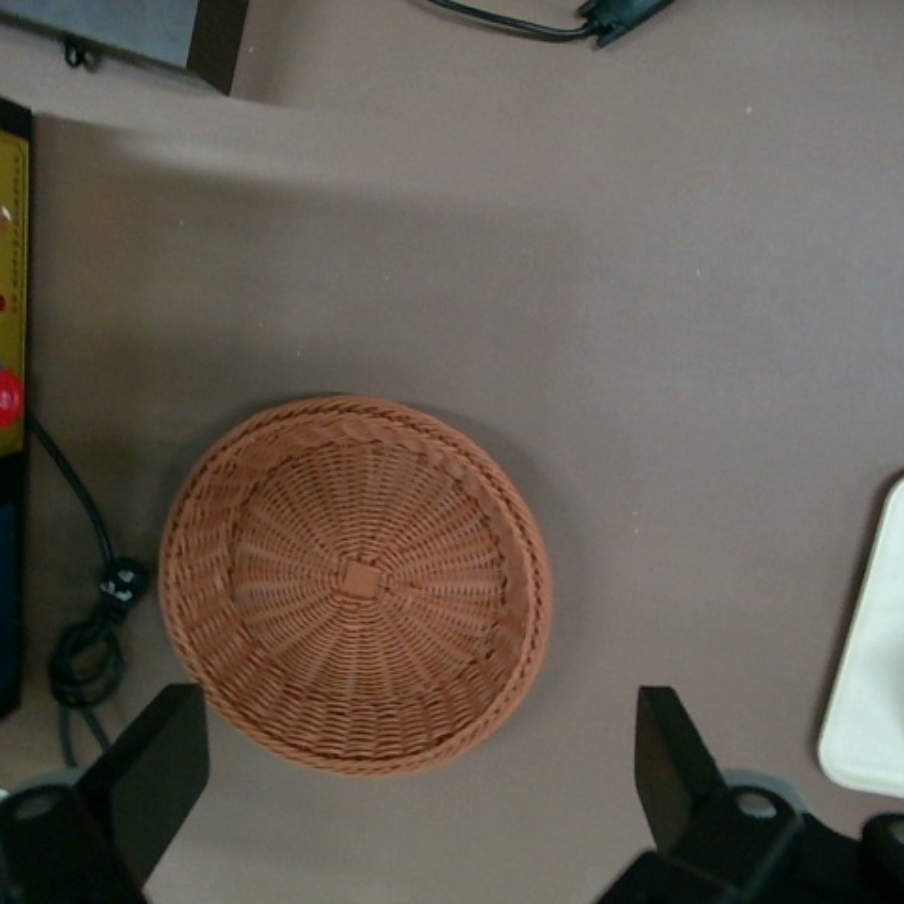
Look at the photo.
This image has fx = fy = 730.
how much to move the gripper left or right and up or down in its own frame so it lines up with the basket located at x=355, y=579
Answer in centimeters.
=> left by 8.4 / down by 10.6
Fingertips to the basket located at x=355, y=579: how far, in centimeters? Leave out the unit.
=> 41.8
